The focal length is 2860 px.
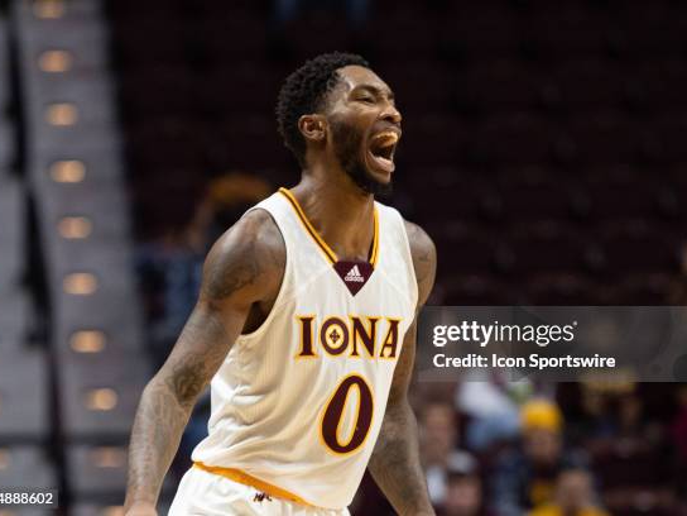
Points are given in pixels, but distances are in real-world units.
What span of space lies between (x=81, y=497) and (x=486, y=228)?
531 centimetres

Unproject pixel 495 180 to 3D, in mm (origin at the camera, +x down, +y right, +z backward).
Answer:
(-506, 991, -18592)

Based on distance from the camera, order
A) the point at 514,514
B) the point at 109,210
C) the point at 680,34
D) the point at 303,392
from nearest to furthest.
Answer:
the point at 303,392, the point at 514,514, the point at 109,210, the point at 680,34

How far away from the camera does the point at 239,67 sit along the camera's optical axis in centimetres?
1950

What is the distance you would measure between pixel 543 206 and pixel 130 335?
400 cm

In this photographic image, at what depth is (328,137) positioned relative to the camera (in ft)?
23.5

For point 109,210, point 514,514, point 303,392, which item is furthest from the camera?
point 109,210

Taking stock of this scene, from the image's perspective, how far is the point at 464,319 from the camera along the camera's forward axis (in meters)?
12.2

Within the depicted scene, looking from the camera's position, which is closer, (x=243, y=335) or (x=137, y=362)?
(x=243, y=335)

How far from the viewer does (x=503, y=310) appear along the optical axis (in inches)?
485

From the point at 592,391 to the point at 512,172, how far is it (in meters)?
3.53

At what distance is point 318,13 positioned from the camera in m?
20.4

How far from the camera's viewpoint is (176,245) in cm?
1537

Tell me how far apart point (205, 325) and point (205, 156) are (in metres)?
11.4

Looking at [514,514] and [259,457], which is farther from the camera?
[514,514]

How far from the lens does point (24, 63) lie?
18.0 metres

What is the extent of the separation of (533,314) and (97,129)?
646 cm

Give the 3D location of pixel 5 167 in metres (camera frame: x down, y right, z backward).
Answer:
(-0.54, -2.02, -17.11)

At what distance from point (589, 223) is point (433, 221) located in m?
1.20

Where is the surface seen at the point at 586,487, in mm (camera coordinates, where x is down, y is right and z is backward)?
(1061, 1125, -13217)

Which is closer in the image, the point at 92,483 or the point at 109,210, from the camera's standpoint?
the point at 92,483

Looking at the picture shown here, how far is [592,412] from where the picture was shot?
15459 millimetres

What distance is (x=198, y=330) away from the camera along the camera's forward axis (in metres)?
6.68
